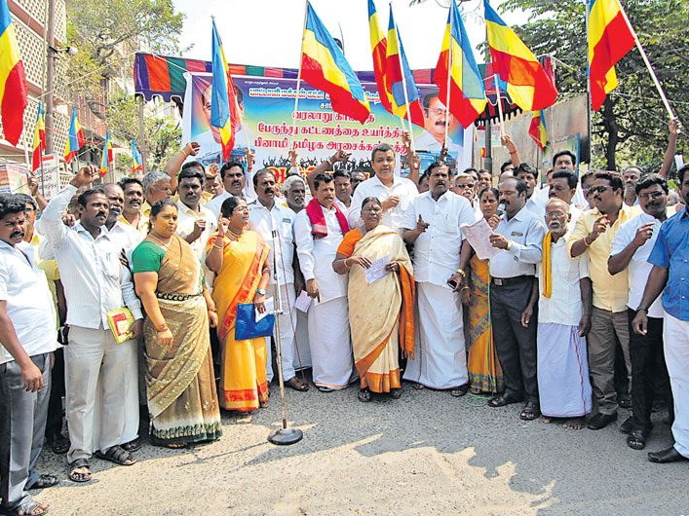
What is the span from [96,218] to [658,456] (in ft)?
13.1

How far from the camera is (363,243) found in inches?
187

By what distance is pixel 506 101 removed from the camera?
437 inches

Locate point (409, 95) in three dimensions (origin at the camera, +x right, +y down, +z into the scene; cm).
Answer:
(80, -198, 647)

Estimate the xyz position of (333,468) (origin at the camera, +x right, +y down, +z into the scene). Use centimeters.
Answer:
(-7, 138, 346)

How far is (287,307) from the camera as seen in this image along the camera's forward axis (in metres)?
5.09

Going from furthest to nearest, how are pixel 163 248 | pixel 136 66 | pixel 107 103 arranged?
pixel 107 103 > pixel 136 66 > pixel 163 248

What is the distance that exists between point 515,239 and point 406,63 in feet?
9.38

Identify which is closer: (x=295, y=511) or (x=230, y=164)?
(x=295, y=511)

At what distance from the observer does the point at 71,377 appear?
11.4 feet

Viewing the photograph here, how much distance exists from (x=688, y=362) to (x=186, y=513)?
320cm

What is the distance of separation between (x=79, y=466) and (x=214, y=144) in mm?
5866

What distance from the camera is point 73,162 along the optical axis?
2510 cm

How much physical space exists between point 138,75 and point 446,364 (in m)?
7.57

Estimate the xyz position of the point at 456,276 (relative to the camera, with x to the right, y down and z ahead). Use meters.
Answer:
(0.99, 0.16, 4.71)

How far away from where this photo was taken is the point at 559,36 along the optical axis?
13708 millimetres

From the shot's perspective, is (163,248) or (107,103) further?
(107,103)

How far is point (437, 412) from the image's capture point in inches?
173

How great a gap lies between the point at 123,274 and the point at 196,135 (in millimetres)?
5063

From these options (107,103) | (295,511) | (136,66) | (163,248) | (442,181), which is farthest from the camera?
(107,103)

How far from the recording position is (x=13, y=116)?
5.36m

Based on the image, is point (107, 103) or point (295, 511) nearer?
point (295, 511)

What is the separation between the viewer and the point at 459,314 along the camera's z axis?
4882 millimetres
